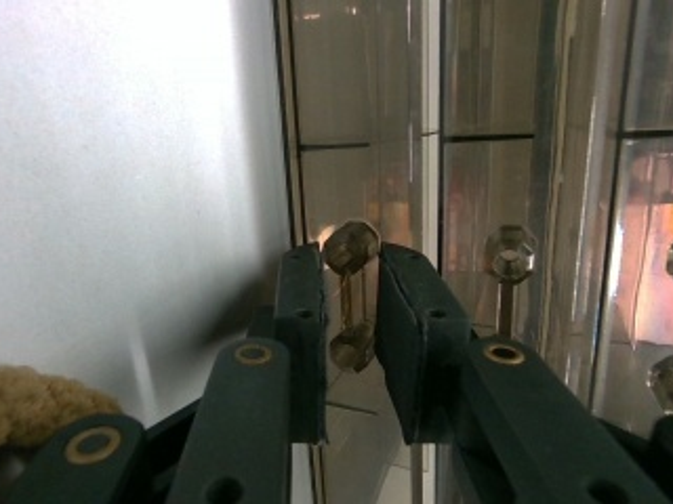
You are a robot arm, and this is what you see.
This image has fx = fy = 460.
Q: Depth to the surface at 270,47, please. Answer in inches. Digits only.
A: 4.1
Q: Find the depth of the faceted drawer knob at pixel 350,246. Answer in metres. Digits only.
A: 0.092
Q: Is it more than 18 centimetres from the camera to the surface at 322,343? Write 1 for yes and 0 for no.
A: 0
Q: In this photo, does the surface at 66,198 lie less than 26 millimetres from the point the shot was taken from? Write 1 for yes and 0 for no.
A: 0
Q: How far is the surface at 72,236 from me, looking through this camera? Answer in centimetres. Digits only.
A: 6.1
